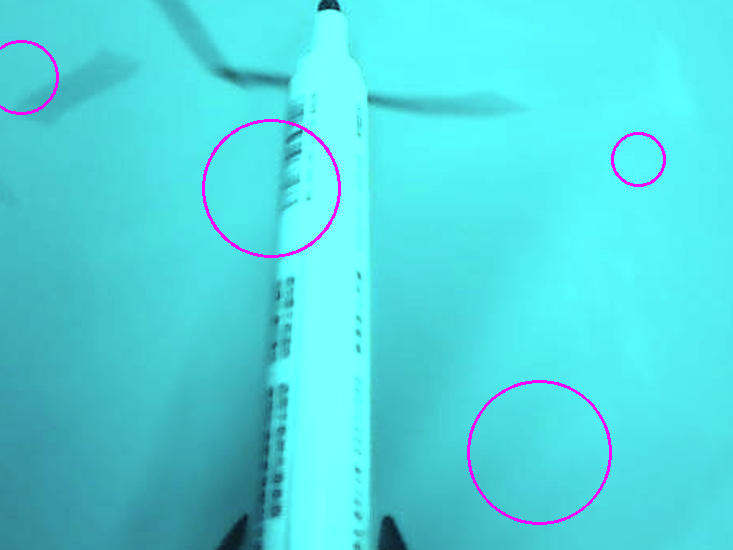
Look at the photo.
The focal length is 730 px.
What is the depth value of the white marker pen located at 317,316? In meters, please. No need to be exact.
0.11
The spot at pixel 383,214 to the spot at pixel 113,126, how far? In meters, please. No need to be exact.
0.08
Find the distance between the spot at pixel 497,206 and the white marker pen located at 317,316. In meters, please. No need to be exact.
0.09
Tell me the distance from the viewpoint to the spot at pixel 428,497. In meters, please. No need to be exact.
0.24
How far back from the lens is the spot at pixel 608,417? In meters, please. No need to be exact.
0.20
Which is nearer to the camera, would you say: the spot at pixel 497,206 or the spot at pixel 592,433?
spot at pixel 497,206
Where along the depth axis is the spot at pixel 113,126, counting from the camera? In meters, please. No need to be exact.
0.20
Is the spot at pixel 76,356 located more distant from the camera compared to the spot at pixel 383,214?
Yes
